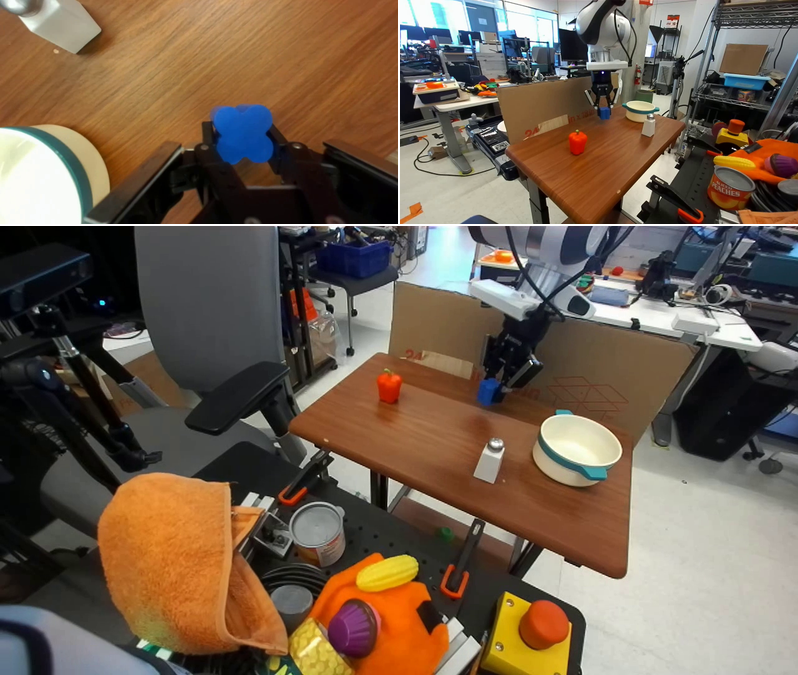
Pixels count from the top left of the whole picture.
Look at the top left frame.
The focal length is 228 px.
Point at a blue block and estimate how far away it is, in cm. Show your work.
Pixel: (243, 135)
Endpoints: (241, 104), (245, 157)
Size in pixels = sqrt((245 - 241)^2 + (157 - 104)^2) = 53 px
Real size ≈ 3.6 cm
Depth = focal length * real size / size in pixels = 228 * 3.6 / 53 = 15.5 cm
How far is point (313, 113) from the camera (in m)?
0.20
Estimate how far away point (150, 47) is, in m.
0.21
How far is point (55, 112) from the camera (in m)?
0.22
